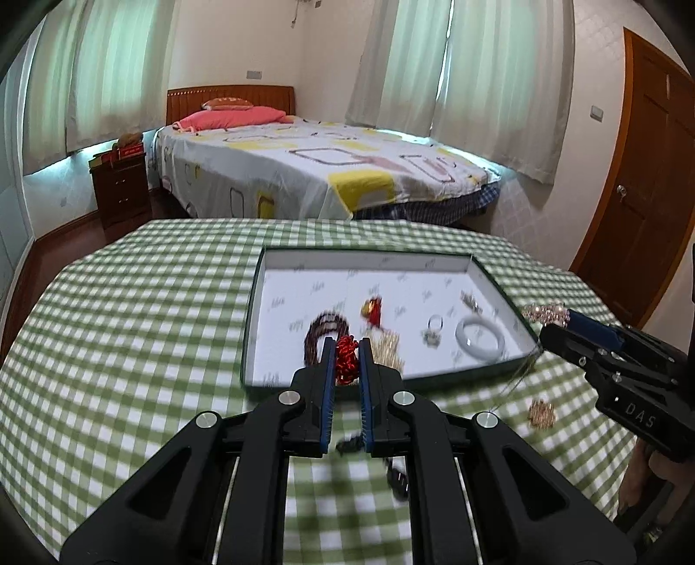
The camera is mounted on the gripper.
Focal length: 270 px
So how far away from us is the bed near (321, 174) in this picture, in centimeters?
Close to 55.4 cm.
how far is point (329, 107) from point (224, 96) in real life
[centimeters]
Around 98.9 cm.
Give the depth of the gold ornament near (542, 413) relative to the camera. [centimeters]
It's 20.9 cm away.
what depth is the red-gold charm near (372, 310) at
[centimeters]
It's about 30.7 cm away.
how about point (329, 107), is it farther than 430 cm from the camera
no
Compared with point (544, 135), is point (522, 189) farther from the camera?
yes
